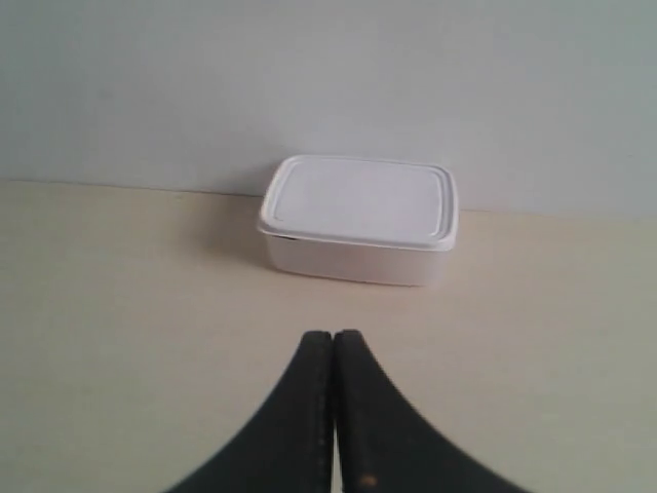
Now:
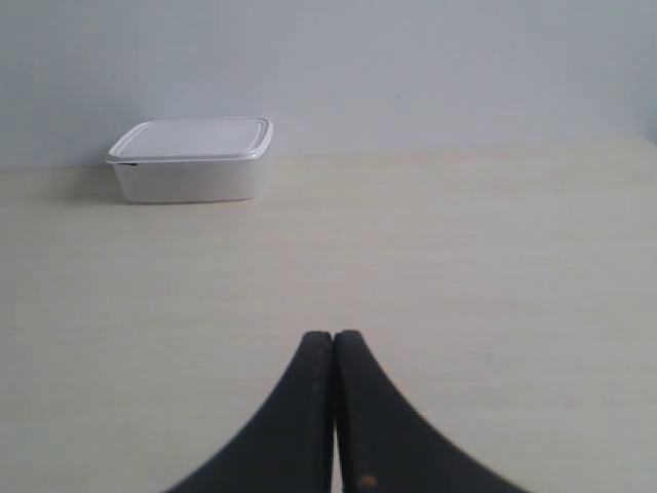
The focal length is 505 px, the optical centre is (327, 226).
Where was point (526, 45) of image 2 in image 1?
out of view
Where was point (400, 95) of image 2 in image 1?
[639, 156]
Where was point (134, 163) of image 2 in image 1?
[293, 238]
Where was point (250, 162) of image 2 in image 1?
[439, 253]
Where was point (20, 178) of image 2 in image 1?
[145, 204]
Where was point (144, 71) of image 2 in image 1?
[302, 100]
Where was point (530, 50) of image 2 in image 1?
out of view
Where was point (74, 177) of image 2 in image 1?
[206, 210]
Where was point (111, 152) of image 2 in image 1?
[264, 215]
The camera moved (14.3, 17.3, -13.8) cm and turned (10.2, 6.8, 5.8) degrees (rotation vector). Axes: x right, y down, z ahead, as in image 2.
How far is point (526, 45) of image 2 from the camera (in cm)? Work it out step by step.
Same point in image 1: out of view, so can't triangulate
Estimated depth ≈ 64.2 cm
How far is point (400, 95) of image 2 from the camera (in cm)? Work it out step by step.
Same point in image 1: (639, 156)
Lens distortion: small
With the camera's turn undone = (639, 156) rotated by (-10.2, -6.8, -5.8) degrees = (555, 222)
Parallax in x = 555 − 400 = 155 px
Pixels from centre = 555 − 327 = 228 px
Depth = (focal length × move right − pixels from centre × move ahead) / parallax = (505 × 14.3 − 228 × (-13.8)) / 155 = (7221.5 − (-3146.4)) / 155 = 10367.9 / 155 = 66.9 cm
